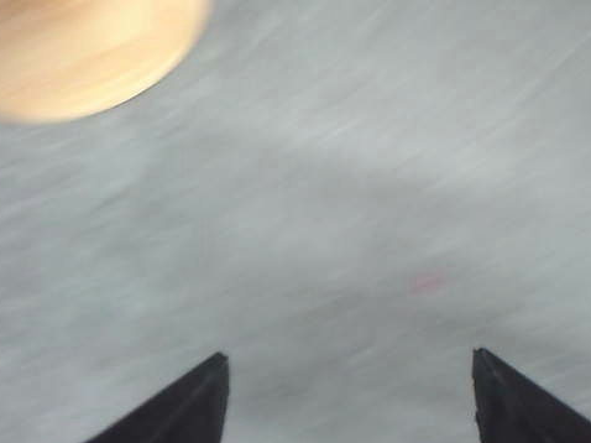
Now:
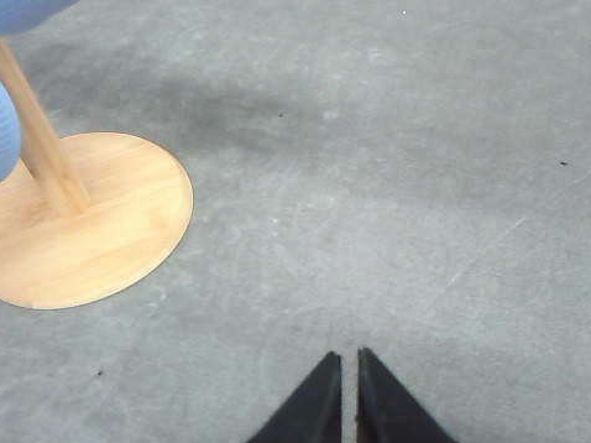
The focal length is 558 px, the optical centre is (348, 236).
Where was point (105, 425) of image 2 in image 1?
[127, 254]
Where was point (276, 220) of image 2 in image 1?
[314, 9]
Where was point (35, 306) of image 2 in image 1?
[23, 120]
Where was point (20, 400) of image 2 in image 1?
[23, 226]
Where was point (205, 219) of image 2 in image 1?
[225, 8]
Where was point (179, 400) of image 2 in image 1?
[211, 227]
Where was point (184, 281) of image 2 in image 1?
[203, 88]
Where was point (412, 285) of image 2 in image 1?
[485, 92]
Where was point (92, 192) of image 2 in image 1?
out of view
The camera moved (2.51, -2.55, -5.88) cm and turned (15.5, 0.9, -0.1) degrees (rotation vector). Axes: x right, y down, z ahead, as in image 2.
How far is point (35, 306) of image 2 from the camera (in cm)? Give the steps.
Same point in image 1: (23, 120)
Lens distortion: small
With the camera's turn undone = (23, 120) rotated by (-15.5, -0.9, 0.1) degrees = (18, 272)
Shift in y = 272 - 306 = -34 px
Pixels from centre = 272 - 236 = 36 px
Depth = (focal length × move down - pixels from centre × move ahead) / shift = (558 × (-2.55) - 36 × (-5.88)) / (-34) = (-1422.9 - (-211.68)) / (-34) = -1211.22 / (-34) = 35.6 cm
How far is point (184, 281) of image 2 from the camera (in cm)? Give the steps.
Same point in image 1: (203, 88)
Lens distortion: small
With the camera's turn undone = (203, 88) rotated by (-15.5, -0.9, 0.1) degrees = (199, 242)
Shift in y = 242 - 281 = -39 px
Pixels from centre = 242 - 236 = 6 px
Depth = (focal length × move down - pixels from centre × move ahead) / shift = (558 × (-2.55) - 6 × (-5.88)) / (-39) = (-1422.9 - (-35.28)) / (-39) = -1387.62 / (-39) = 35.6 cm
